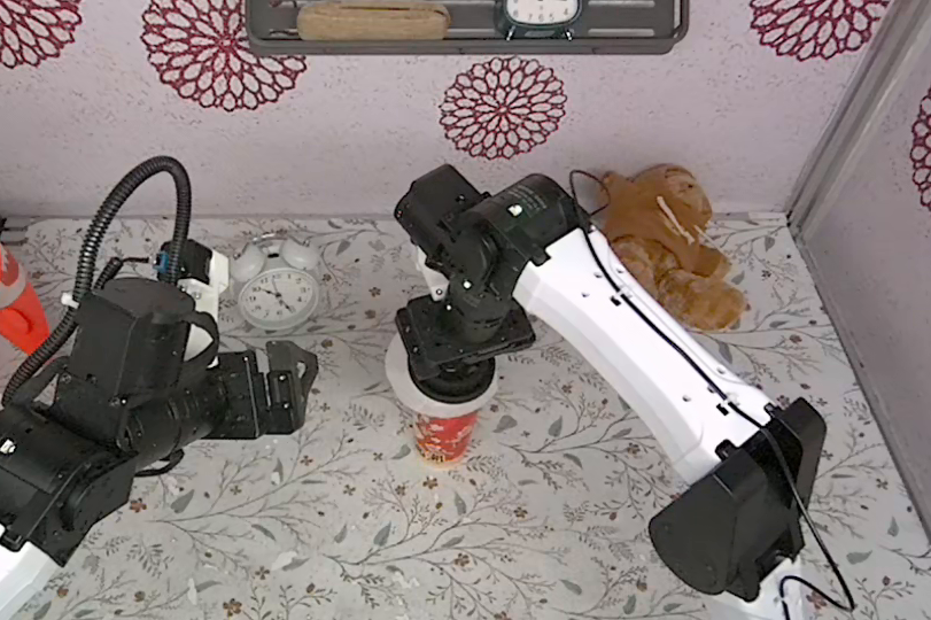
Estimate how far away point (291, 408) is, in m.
0.618
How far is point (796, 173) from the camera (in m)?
1.237
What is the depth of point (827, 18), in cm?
104.7
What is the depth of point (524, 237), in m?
0.594
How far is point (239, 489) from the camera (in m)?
0.975
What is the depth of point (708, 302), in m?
1.016
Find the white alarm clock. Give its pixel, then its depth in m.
(279, 277), 1.051 m
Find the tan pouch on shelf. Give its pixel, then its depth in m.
(319, 20), 0.900 m
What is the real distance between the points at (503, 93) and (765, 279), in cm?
44.3
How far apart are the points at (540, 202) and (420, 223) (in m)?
0.117
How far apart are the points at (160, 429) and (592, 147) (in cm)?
84.3
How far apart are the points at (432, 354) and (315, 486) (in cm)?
29.8
